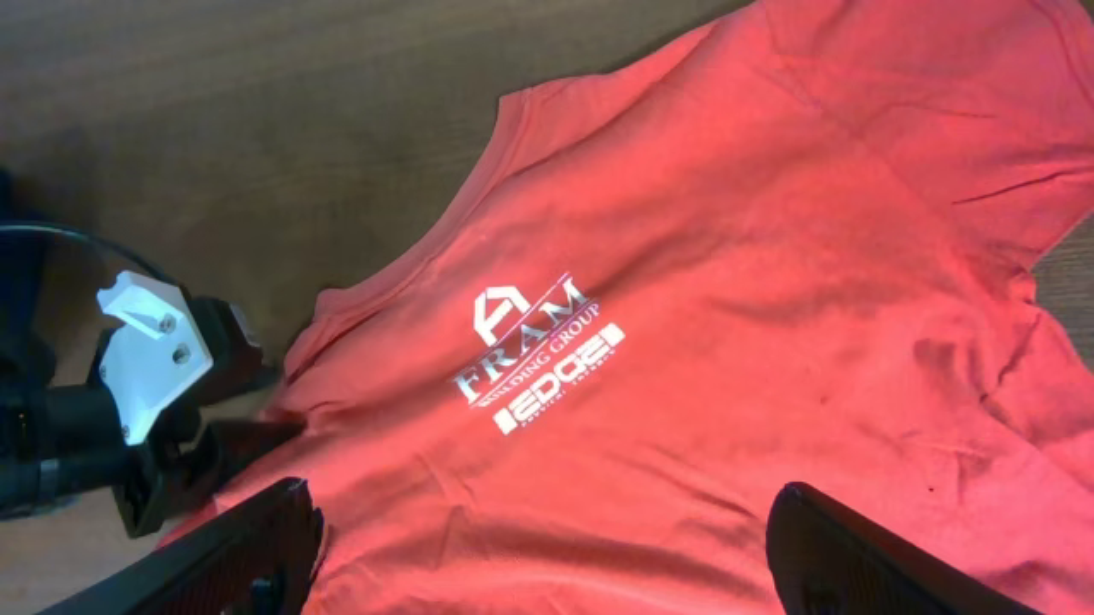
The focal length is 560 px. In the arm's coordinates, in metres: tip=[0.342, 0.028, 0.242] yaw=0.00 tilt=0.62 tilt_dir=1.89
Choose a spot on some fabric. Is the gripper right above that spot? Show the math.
Fabric: pixel (705, 313)
Spot straight below the gripper: (634, 425)
Gap right in the picture ≈ 0.044 m
Gap up in the picture ≈ 0.068 m
Picture right, in the arm's axes = (cos(yaw), sin(yaw)) = (cos(0.00), sin(0.00)) = (1.000, 0.000)
Picture up, in the arm's axes = (-sin(yaw), cos(yaw)) = (0.000, 1.000)
Move = gap right · picture right + gap up · picture up = 0.044 · (1.000, 0.000) + 0.068 · (0.000, 1.000) = (0.044, 0.068) m
Goal = tip + move = (0.342, 0.028) + (0.044, 0.068) = (0.386, 0.096) m
Length of the move = √(0.044² + 0.068²) = 0.081 m
Lined up (within 0.02 m)? 0.081 ≥ 0.02, so no
